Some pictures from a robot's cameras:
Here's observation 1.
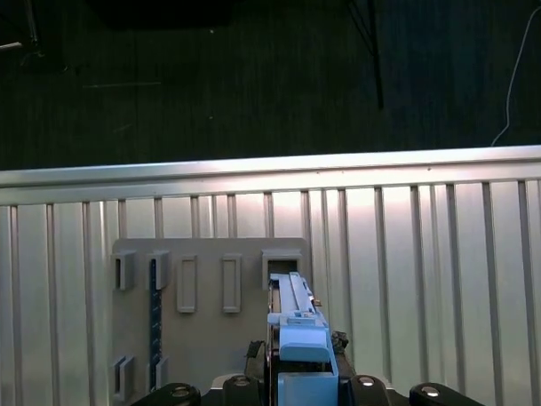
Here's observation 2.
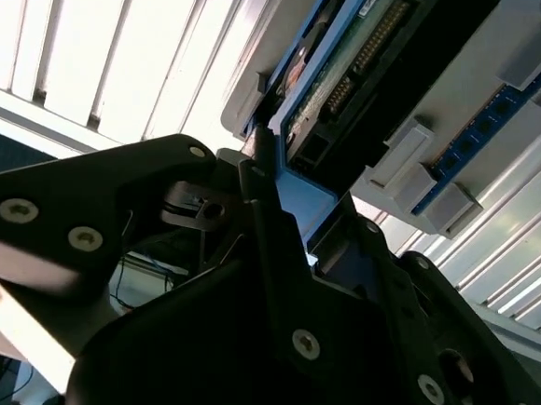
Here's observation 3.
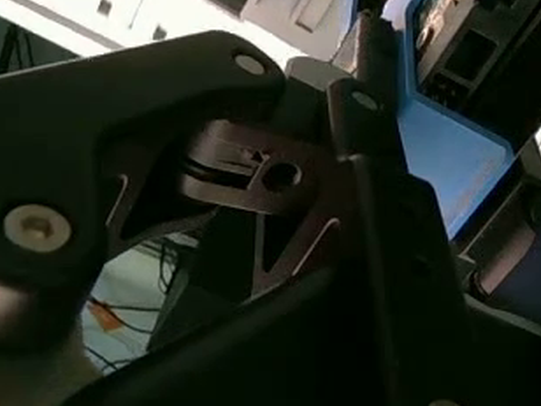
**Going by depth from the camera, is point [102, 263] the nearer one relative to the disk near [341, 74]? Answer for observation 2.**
Yes

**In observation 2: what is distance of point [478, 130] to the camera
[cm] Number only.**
25.0

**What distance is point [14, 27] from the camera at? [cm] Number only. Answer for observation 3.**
123.0

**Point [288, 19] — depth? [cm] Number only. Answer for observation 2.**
22.5

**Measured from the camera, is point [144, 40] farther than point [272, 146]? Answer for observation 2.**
Yes

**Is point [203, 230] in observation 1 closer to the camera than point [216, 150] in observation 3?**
No

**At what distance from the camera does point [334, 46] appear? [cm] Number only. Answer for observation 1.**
121.2

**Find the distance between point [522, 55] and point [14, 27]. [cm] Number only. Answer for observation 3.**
123.3

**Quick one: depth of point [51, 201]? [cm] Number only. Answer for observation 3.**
7.8

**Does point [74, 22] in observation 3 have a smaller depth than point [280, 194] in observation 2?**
No

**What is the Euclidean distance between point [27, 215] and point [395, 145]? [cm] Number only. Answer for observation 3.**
5.6

